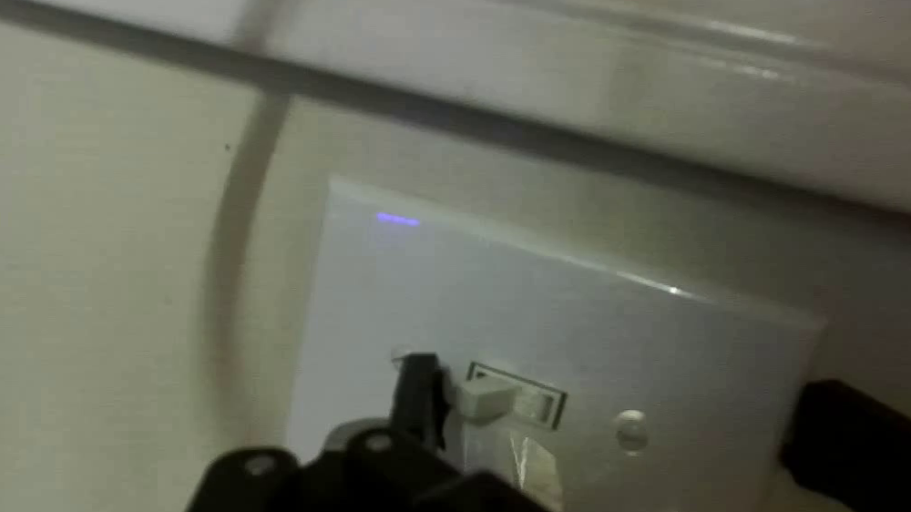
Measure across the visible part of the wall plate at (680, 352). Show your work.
Actual size ≈ 12.0 cm
Edges: (308, 317), (784, 429)
Size in the image = √((784 - 308)² + (429 - 317)²) = 489 px
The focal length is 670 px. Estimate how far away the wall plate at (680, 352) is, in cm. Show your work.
Depth = focal length · actual size / size in the image = 670 · 12.0 / 489 = 16.4 cm
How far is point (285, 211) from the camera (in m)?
0.18
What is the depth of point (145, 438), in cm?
20.5
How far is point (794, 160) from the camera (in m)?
0.13
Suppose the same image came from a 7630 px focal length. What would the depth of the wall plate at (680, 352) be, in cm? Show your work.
Depth = focal length · actual size / size in the image = 7630 · 12.0 / 489 = 187.2 cm
